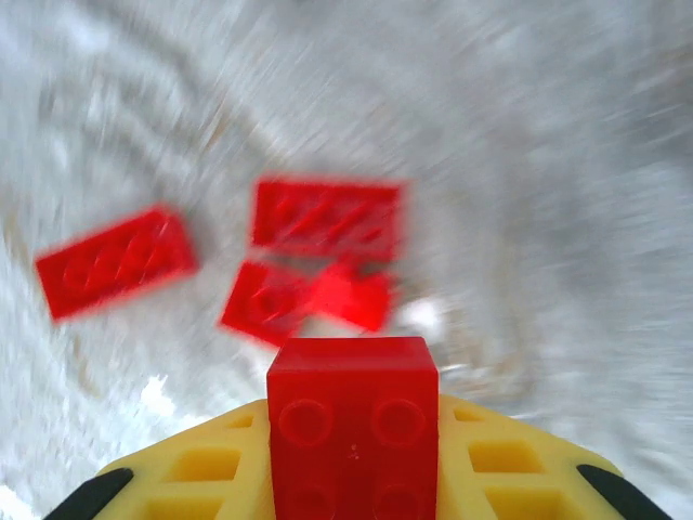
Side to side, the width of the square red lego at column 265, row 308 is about 3.2 cm.
